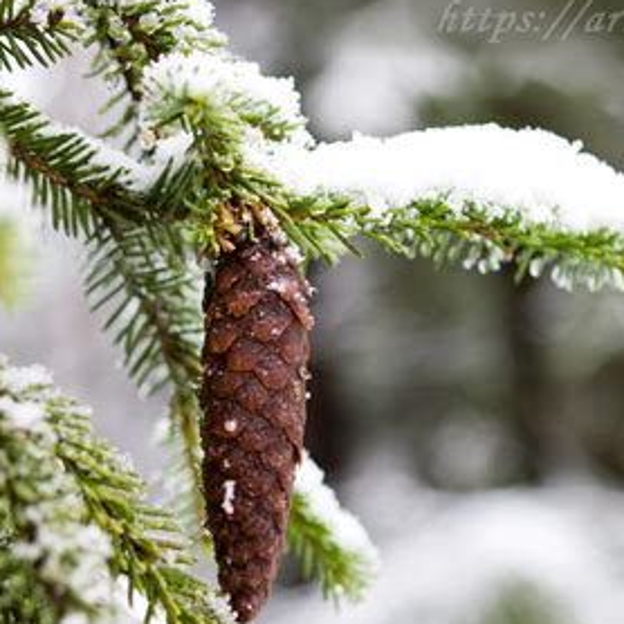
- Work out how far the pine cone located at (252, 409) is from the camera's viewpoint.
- 47.4 cm
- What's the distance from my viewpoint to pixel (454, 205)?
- 48.6 cm
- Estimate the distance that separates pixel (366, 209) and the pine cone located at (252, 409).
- 6.4 cm
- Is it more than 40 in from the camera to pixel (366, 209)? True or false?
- false
